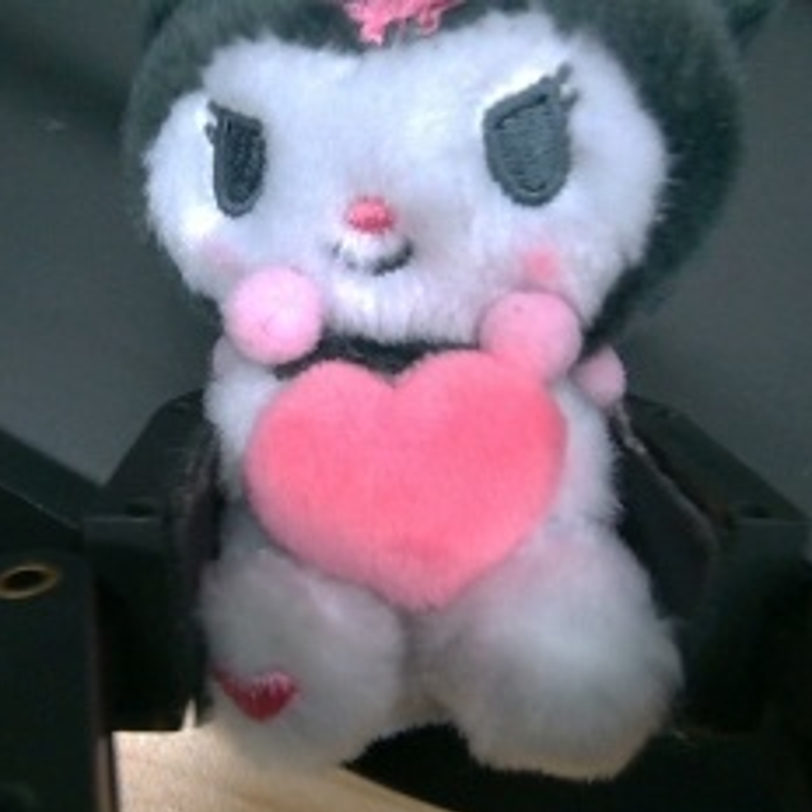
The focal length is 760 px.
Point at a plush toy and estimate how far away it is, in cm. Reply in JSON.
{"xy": [435, 173], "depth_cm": 6.9}
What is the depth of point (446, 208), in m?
0.070
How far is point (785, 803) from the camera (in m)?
0.067
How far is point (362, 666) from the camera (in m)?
0.068
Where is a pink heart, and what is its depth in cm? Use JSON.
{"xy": [404, 467], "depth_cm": 6.5}
